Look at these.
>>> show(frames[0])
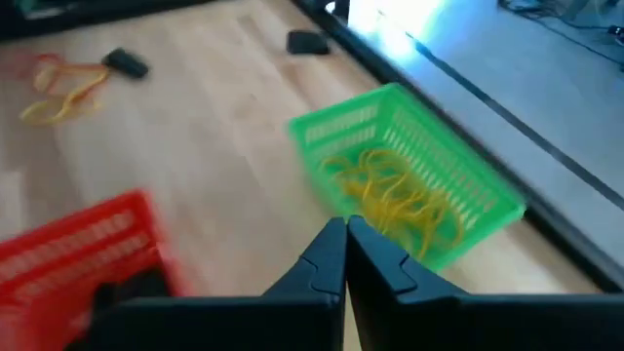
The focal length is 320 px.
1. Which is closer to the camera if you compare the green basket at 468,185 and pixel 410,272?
pixel 410,272
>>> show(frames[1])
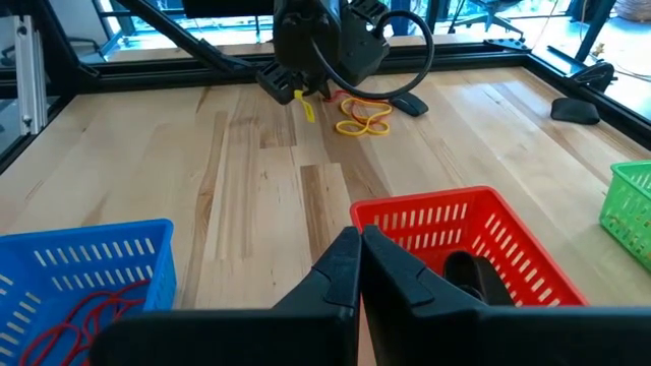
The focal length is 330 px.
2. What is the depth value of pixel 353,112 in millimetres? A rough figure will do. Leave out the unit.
446
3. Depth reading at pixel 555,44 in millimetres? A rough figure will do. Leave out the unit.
3009
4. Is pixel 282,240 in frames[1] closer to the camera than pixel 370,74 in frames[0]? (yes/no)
yes
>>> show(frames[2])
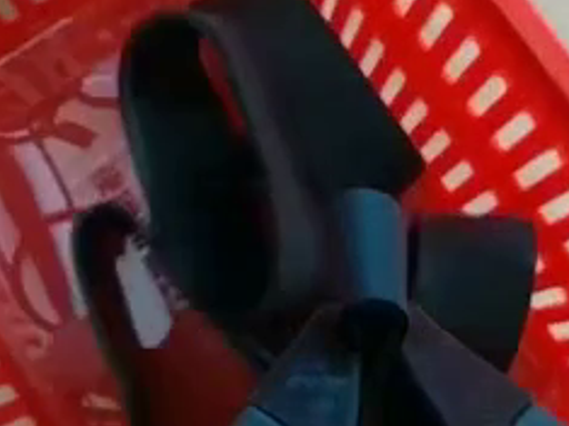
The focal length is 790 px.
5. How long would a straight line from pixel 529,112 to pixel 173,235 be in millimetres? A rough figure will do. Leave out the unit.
60
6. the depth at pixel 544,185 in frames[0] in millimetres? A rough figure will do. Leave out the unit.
1429
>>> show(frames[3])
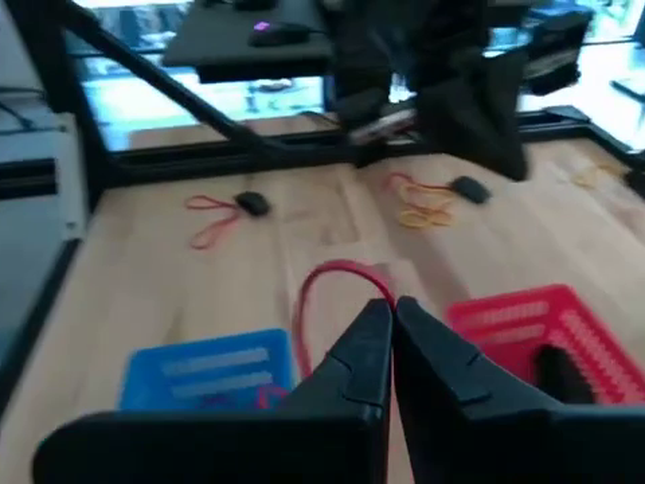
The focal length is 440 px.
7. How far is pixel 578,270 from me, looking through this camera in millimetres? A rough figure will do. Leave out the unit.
439
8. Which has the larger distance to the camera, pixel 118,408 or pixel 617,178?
pixel 617,178
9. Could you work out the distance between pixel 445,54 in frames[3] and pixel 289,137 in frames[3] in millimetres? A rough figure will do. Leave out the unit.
399
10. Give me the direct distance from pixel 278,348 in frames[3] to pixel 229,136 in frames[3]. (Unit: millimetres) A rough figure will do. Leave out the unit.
356
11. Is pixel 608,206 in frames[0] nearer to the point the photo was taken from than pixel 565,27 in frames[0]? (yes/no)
yes
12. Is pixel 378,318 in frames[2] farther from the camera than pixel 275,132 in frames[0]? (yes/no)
no
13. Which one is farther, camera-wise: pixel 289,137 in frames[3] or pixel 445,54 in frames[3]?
pixel 289,137 in frames[3]
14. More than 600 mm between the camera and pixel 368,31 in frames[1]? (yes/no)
no
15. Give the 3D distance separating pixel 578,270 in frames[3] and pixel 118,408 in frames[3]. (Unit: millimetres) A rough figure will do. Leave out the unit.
432
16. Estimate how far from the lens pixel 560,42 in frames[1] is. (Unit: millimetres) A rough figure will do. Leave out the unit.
3027
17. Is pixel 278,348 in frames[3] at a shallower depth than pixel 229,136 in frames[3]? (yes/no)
yes
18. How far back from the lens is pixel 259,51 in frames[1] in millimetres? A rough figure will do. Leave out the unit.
593
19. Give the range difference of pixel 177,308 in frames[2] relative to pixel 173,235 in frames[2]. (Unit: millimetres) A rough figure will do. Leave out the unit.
23
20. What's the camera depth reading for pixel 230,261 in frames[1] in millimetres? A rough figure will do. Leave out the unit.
266
